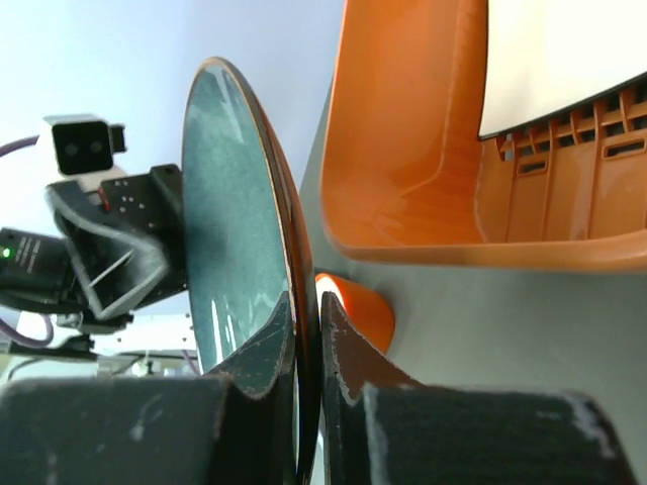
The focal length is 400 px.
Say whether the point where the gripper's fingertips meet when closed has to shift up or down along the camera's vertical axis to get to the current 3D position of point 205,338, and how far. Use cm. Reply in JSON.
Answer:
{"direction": "down", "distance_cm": 4.4}

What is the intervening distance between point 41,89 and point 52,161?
1.658 feet

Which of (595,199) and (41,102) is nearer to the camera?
(595,199)

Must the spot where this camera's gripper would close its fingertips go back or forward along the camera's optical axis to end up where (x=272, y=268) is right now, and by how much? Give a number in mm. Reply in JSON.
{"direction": "forward", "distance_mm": 31}

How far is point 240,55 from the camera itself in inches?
29.39

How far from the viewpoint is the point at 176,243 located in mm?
304

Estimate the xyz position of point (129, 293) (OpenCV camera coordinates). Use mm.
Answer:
(-120, 30, 245)

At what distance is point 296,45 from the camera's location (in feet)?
2.534

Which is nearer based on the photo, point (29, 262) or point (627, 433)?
point (627, 433)

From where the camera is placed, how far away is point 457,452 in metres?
0.030

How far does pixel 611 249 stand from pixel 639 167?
177 mm

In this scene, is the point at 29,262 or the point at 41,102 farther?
the point at 41,102

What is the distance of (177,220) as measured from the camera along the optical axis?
301mm

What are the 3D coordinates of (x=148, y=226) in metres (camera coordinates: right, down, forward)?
(-0.131, -0.014, 0.296)

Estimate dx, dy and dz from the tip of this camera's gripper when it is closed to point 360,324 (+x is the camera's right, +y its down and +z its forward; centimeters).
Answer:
(4.4, 6.6, 28.5)

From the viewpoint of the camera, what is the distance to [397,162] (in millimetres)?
314

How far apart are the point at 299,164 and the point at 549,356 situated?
2.181 ft

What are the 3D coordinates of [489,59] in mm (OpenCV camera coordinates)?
(137, -154, 324)

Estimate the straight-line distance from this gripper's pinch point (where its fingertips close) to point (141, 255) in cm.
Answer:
13.7

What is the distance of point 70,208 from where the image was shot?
25.5 cm

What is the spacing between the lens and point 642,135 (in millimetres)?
235

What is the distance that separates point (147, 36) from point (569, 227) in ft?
2.391

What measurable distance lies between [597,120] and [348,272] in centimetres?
37.5

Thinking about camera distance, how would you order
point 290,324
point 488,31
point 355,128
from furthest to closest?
1. point 488,31
2. point 355,128
3. point 290,324

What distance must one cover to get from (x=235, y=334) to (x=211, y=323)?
3.2 centimetres

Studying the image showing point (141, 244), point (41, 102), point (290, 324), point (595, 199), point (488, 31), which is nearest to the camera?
point (290, 324)

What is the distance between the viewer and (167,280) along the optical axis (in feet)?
0.943
